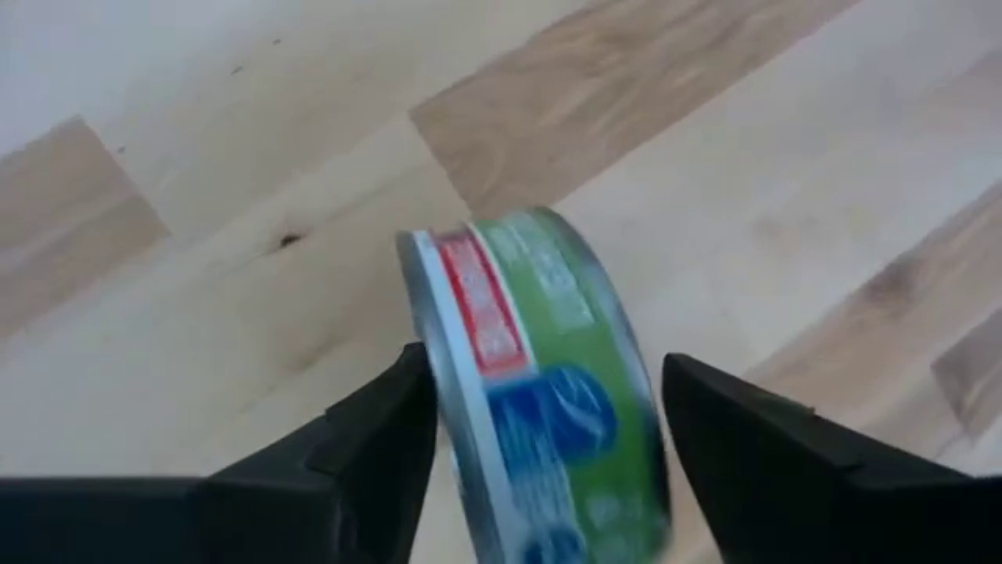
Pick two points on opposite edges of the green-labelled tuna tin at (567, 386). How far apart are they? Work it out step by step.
Physical size: about 3.3 cm
Edges: (445, 419), (642, 367)
Apparent size = sqrt((642 - 445)^2 + (419 - 367)^2) = 204 px
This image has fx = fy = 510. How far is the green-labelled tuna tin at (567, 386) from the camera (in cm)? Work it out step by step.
Distance from the camera = focal length * physical size / apparent size = 510 * 3.3 / 204 = 8.2 cm
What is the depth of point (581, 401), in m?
0.079
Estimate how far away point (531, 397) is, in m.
0.078
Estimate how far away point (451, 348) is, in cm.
8.1
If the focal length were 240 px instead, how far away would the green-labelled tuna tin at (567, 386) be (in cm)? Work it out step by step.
Distance from the camera = focal length * physical size / apparent size = 240 * 3.3 / 204 = 3.9 cm
